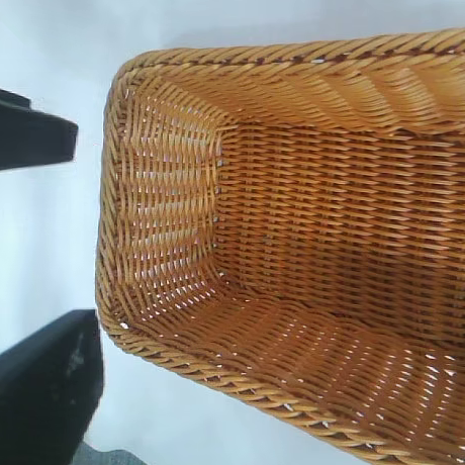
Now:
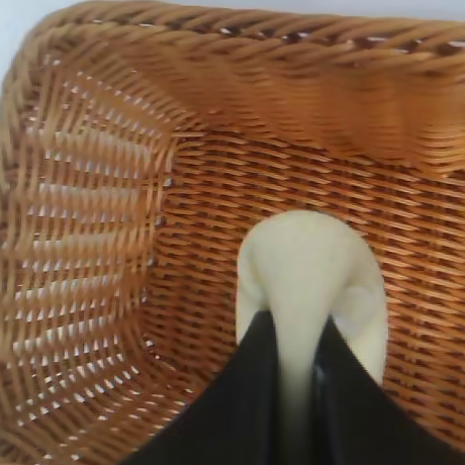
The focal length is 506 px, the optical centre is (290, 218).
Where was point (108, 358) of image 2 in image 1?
[195, 284]
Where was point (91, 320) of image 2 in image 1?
[181, 260]
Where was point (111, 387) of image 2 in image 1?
[198, 300]
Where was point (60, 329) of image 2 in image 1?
[162, 265]
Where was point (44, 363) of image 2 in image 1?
[155, 286]
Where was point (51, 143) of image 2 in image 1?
[138, 145]
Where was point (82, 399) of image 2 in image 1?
[180, 307]
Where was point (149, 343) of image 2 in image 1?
[221, 274]
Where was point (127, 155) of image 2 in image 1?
[189, 147]
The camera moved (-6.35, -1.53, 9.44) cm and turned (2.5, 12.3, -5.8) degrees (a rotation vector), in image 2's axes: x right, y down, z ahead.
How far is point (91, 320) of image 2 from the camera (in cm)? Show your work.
Match in image 1: (181, 260)
Lens distortion: small
With the camera's turn undone = (181, 260) rotated by (-2.5, -12.3, 5.8) degrees = (54, 268)
Shift in y = 268 - 320 = -52 px
Pixels from centre = 268 - 218 = 50 px
Depth = (focal length · move down - pixels from centre · move ahead) / shift = (506 · (-1.53) - 50 · 9.44) / (-52) = (-774.18 - 472) / (-52) = -1246.18 / (-52) = 24.0 cm
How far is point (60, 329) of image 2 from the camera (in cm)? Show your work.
Match in image 1: (162, 265)
Lens distortion: small
With the camera's turn undone = (162, 265) rotated by (-2.5, -12.3, 5.8) degrees = (31, 272)
Shift in y = 272 - 329 = -57 px
Pixels from centre = 272 - 218 = 54 px
Depth = (focal length · move down - pixels from centre · move ahead) / shift = (506 · (-1.53) - 54 · 9.44) / (-57) = (-774.18 - 509.76) / (-57) = -1283.94 / (-57) = 22.5 cm
